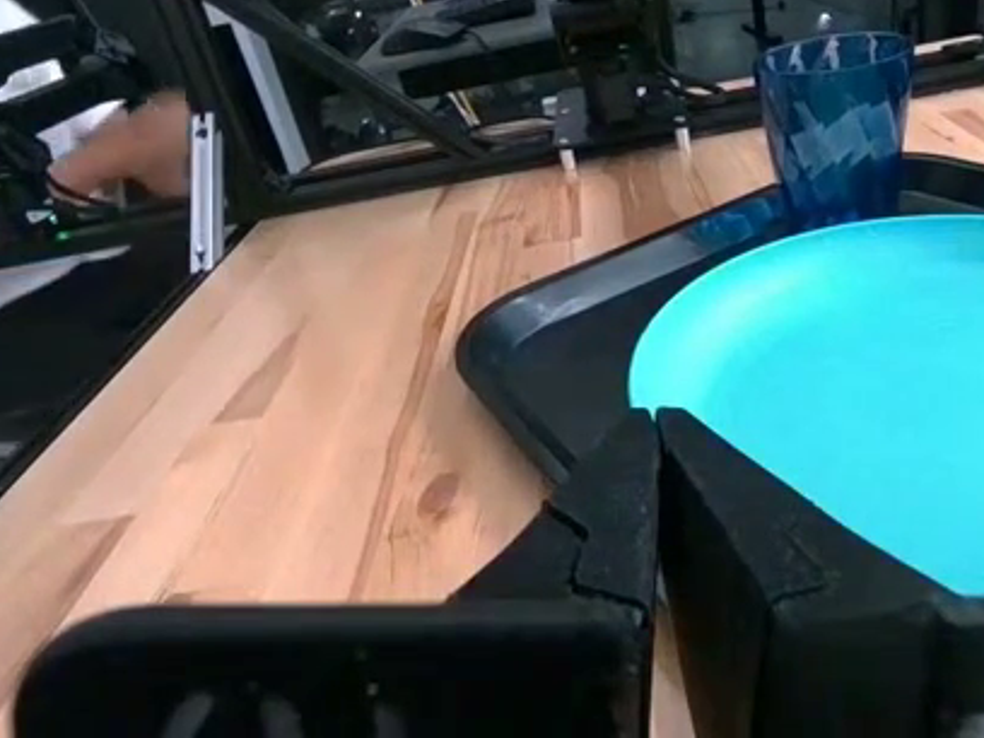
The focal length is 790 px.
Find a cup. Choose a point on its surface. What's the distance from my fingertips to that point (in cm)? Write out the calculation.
Where the fingertips would meet: at (657, 441), depth ≈ 10.9 cm
Cup: at (830, 78), depth ≈ 42.3 cm
Ahead = object depth - fingertip depth = 42.3 - 10.9 = 31.4 cm
Right of the fingertips ≈ 12.4 cm
Down from the fingertips ≈ -14.3 cm
Straight-line distance = √(ahead² + right² + down²) = √(31.4² + 12.4² + (-14.3)²) = 36.7 cm
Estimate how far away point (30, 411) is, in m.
0.494
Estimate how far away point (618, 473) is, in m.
0.082
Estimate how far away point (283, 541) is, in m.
0.338
